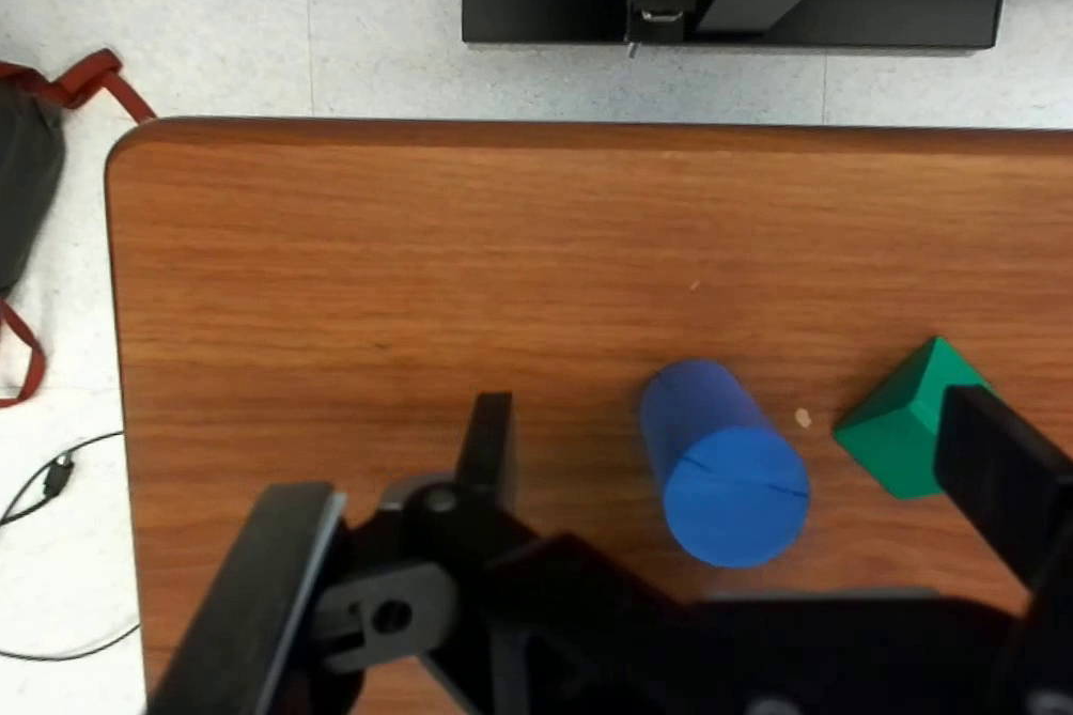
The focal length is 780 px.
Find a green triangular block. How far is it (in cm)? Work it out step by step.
Pixel: (889, 428)
Edge pixels: (872, 473), (975, 371)
Span in the image = √((975 - 872)² + (473 - 371)²) = 145 px
Real span ≈ 3.8 cm
Distance from the camera = focal length · real span / span in the image = 780 · 3.8 / 145 = 20.4 cm
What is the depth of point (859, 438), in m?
0.209
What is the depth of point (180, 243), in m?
0.211
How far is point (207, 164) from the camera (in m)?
0.208
